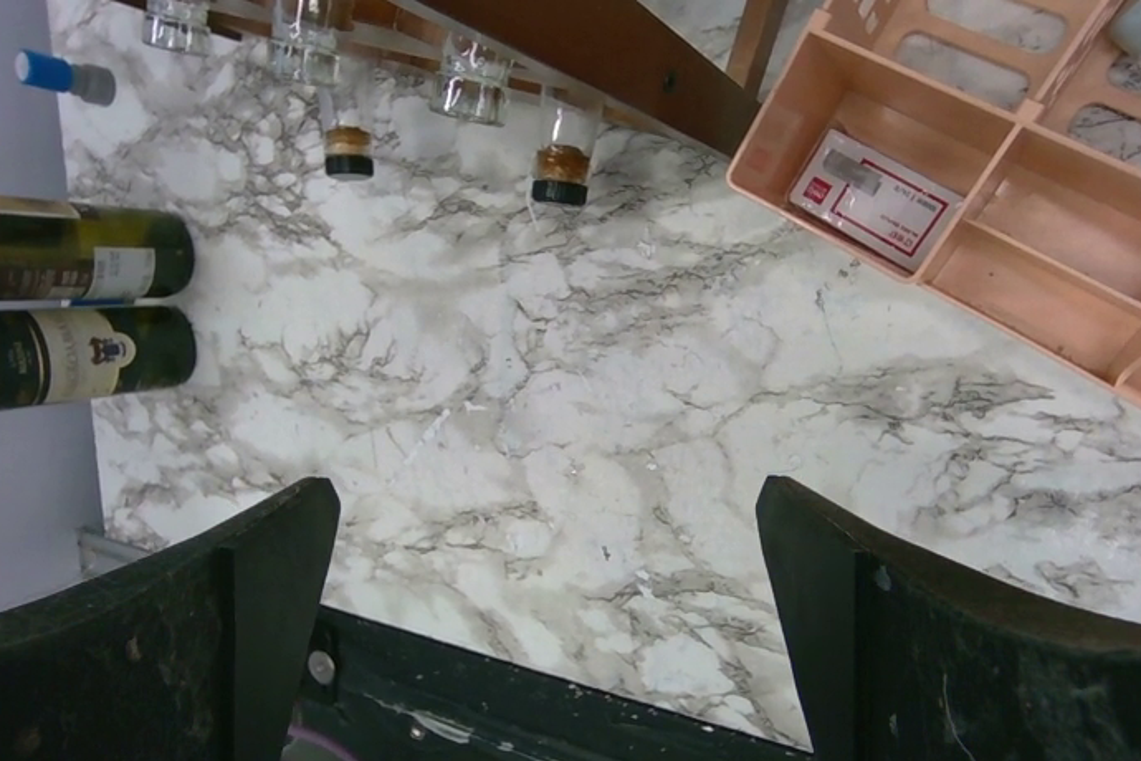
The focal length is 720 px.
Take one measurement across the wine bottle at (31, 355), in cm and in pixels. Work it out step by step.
Physical size ~ 6.7 cm
Edge pixels: (30, 312), (33, 404)
Size in the image = sqrt((33 - 30)**2 + (404 - 312)**2) = 92 px
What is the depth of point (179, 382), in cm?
61.9
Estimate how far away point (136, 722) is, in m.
0.080
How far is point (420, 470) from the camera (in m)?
0.507
